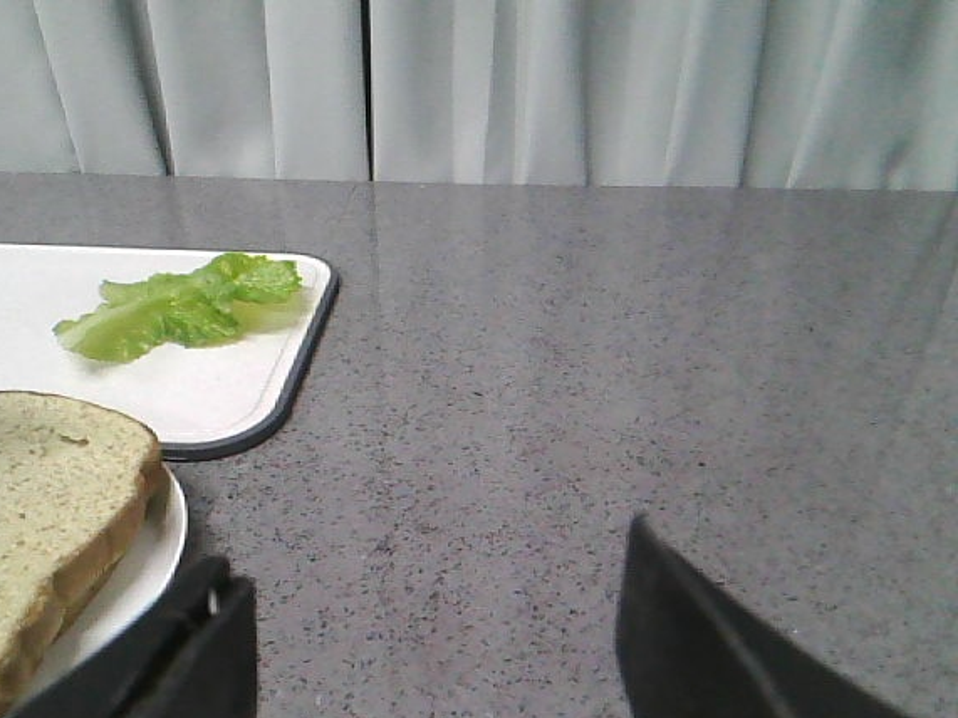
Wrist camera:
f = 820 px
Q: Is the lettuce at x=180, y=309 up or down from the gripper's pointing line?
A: down
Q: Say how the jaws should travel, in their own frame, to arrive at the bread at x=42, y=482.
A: left: 16.2 cm, then down: 9.1 cm, then forward: 21.4 cm
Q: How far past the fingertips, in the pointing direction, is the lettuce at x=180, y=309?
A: 40.1 cm
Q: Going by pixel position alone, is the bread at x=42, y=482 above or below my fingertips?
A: above
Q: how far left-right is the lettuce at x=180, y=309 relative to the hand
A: left: 15.3 cm
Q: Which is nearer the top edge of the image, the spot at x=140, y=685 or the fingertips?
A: the fingertips
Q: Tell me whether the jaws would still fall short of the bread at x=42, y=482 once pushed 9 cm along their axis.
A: yes
